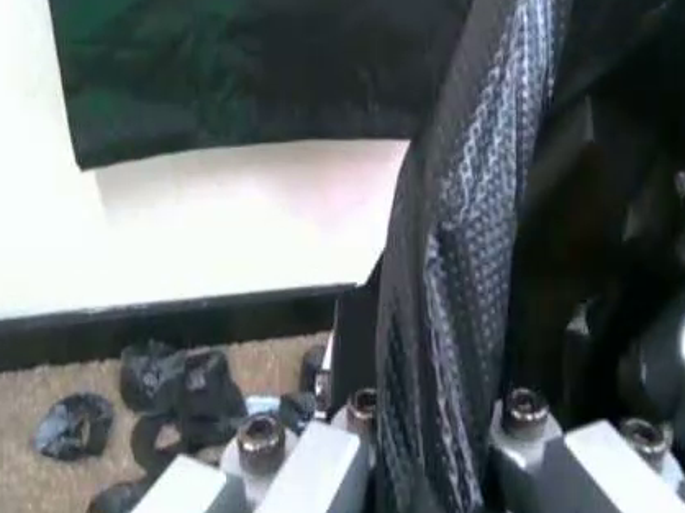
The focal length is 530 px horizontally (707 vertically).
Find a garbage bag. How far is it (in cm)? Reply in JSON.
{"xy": [72, 430], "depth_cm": 48.6}
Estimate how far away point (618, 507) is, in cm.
7.0
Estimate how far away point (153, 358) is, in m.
0.536
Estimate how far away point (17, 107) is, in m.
0.365
